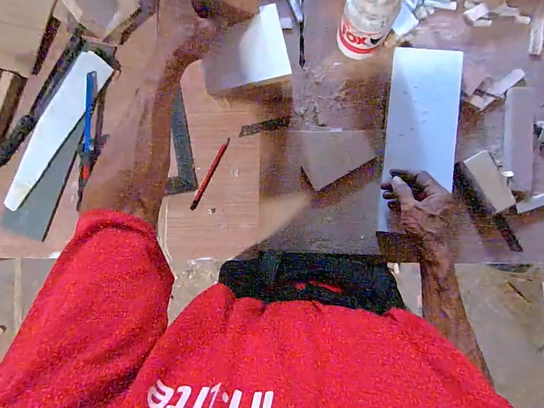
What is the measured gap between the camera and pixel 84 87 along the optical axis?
566 mm

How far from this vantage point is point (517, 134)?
1.757 feet

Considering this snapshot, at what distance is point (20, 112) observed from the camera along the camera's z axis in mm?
577

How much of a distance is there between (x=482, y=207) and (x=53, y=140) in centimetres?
73.6

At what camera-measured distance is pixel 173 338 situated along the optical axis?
0.302m

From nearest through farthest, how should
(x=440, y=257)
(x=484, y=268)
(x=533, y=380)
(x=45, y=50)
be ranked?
(x=440, y=257)
(x=45, y=50)
(x=484, y=268)
(x=533, y=380)

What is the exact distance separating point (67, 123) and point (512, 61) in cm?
77.9

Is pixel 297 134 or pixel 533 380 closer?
pixel 297 134

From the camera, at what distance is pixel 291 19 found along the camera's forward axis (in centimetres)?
56.2

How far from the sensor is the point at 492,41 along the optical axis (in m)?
0.550

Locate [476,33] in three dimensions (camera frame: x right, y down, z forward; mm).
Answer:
(349, -291, 549)

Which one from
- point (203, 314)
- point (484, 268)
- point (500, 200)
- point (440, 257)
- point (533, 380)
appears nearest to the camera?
point (203, 314)

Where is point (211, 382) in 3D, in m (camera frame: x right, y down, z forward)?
(-0.057, 0.168, 0.303)

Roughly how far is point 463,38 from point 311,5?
10.54 inches

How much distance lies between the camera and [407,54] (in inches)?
20.17

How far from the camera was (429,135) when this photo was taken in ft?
1.685

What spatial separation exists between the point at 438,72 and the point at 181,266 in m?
0.522

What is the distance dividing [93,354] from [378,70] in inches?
21.98

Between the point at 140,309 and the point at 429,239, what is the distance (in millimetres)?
352

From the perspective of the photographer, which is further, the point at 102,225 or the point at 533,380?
the point at 533,380

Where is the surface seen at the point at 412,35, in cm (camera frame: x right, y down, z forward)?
(24.0, -28.9, 55.0)

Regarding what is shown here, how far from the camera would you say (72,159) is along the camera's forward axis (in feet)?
1.888
